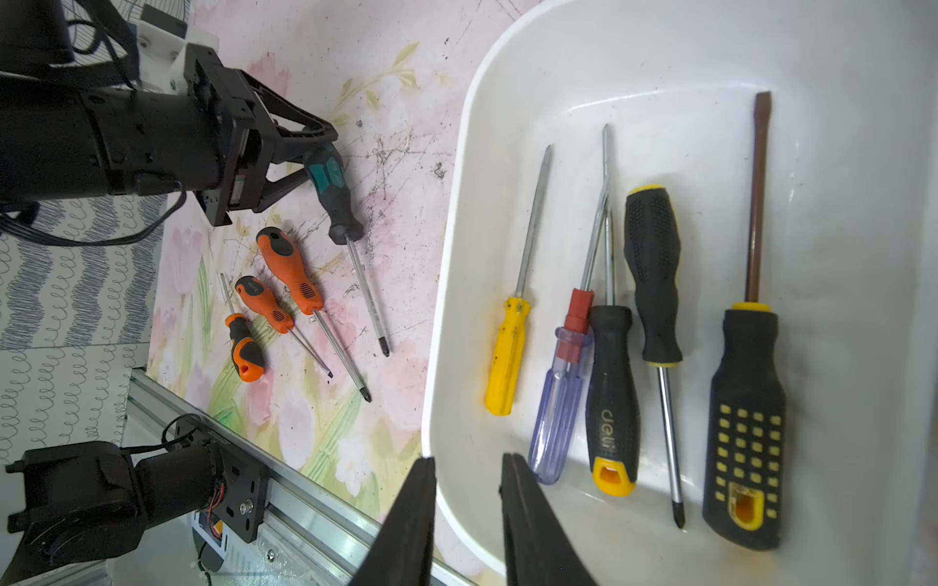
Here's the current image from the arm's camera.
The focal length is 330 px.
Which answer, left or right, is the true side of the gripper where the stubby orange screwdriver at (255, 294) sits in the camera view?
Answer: Left.
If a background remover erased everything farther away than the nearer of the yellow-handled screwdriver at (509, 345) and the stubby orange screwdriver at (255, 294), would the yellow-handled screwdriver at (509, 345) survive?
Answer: Yes.
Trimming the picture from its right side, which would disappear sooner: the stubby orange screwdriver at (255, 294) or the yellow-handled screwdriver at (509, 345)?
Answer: The yellow-handled screwdriver.
